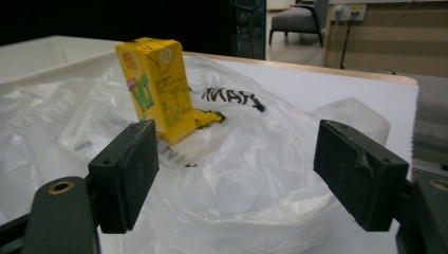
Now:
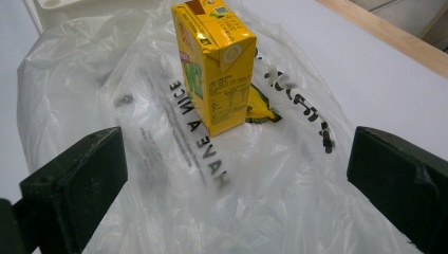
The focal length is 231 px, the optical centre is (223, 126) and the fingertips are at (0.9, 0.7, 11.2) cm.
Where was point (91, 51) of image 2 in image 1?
[47, 107]
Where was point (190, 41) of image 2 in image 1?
[134, 59]
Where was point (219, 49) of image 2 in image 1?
[155, 50]
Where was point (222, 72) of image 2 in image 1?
[162, 71]
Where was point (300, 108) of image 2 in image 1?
[234, 102]
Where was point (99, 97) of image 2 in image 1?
[60, 144]
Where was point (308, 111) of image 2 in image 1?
[240, 100]
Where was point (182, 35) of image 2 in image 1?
[127, 64]
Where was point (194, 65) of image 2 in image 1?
[141, 80]
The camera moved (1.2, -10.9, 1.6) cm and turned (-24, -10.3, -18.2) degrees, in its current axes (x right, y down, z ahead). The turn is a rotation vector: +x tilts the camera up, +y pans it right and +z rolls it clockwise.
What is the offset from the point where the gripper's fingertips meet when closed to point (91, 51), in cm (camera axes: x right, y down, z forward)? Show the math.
In image 1: (47, 107)
Lens distortion: small
With the camera's turn undone = (47, 107) rotated by (24, 10.3, 18.2) degrees = (112, -45)
Disparity in y = -45 − 51 = -96 px
Pixels from centre = -45 − 126 = -171 px
Depth = (focal length × move down − pixels from centre × move ahead) ÷ disparity = (231 × (-10.9) − (-171) × 1.6) ÷ (-96) = (-2517.9 − (-273.6)) ÷ (-96) = -2244.3 ÷ (-96) = 23.4 cm
Right of the camera ≈ -13.6 cm
Down from the camera ≈ -7.7 cm
Offset = (right, down, depth) − fingertips = (-13.6, -7.7, 23.4) − (0.9, 0.7, 11.2) = (-14.5, -8.4, 12.2) cm
Would the fingertips close on that exact spot? no
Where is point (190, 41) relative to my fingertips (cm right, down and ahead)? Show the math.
In image 1: (134, 59)
Lens distortion: small
With the camera's turn undone = (134, 59) rotated by (24, 10.3, 18.2) degrees = (209, -87)
Disparity in y = -87 − 41 = -128 px
Pixels from centre = -87 − 126 = -213 px
Depth = (focal length × move down − pixels from centre × move ahead) ÷ disparity = (231 × (-10.9) − (-213) × 1.6) ÷ (-128) = (-2517.9 − (-340.8)) ÷ (-128) = -2177.1 ÷ (-128) = 17.0 cm
Right of the camera = (x − centre x) × depth ÷ focal length = (190 − 223) × 17.0 ÷ 231 = -2.4 cm
Down from the camera = (y − centre y) × depth ÷ focal length = (41 − 126) × 17.0 ÷ 231 = -6.3 cm
Offset = (right, down, depth) − fingertips = (-2.4, -6.3, 17.0) − (0.9, 0.7, 11.2) = (-3.3, -7.0, 5.8) cm
Would the fingertips close on that exact spot? no
